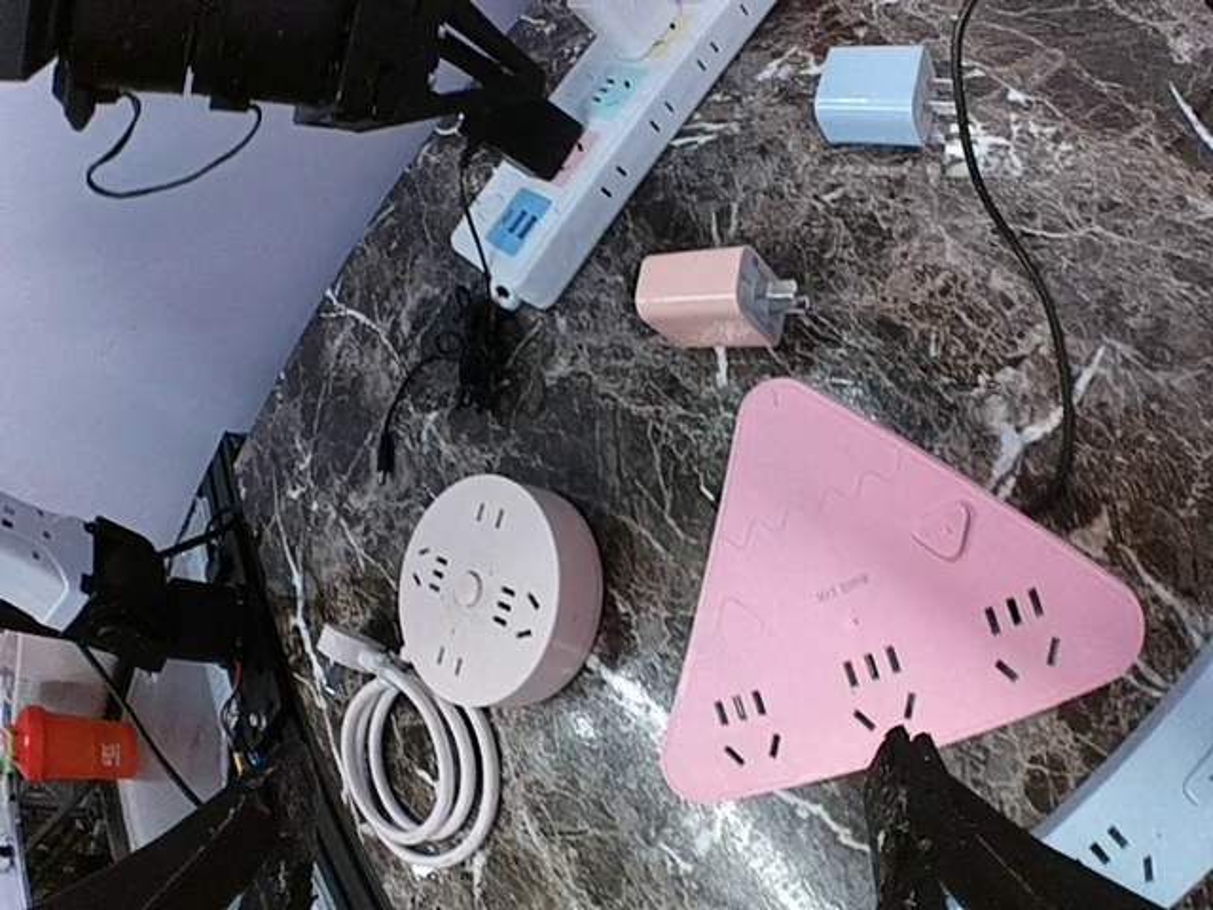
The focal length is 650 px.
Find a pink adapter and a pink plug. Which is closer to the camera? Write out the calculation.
Pink adapter: at (878, 598), depth ≈ 16.1 cm
Pink plug: at (709, 298), depth ≈ 21.5 cm
Compare the depths: 16.1 < 21.5
Closer: pink adapter
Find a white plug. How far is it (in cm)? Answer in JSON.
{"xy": [630, 27], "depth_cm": 27.6}
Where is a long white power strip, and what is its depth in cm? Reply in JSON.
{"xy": [541, 228], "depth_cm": 30.2}
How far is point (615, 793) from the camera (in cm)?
23.3
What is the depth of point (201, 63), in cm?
18.0
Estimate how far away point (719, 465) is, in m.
0.244
